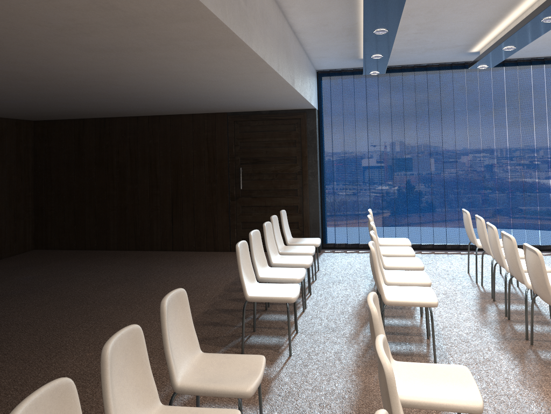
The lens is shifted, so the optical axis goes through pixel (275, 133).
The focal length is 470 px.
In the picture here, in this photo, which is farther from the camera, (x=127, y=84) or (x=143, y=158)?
(x=143, y=158)

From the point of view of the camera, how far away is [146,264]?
24.6 ft

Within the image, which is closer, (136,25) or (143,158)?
(136,25)

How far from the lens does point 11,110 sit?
712 centimetres

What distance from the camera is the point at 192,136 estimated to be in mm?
8503

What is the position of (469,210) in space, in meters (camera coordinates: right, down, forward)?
(3.22, 1.27, 7.84)

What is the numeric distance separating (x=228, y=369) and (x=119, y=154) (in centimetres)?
662

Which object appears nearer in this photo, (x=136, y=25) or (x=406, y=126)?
(x=136, y=25)

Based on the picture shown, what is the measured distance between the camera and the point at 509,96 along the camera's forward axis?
776 centimetres

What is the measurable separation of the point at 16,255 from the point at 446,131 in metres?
7.86

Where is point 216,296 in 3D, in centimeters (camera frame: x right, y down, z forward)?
(-71, 196, 568)

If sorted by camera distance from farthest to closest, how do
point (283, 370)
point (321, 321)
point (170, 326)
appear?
point (321, 321) > point (283, 370) > point (170, 326)

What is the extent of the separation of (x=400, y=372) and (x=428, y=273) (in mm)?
4146

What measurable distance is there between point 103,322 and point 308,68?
4.30m

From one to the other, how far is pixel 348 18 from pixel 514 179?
450 cm

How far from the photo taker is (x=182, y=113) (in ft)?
27.6

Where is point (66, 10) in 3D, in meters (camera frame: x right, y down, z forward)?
(-1.07, -0.64, 2.43)

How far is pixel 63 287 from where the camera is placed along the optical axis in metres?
6.27

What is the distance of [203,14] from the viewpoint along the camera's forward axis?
256cm

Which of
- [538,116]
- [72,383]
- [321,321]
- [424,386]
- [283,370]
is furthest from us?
[538,116]

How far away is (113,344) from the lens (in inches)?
81.6

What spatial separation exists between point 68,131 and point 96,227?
1.87 m

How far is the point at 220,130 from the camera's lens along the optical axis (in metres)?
8.40
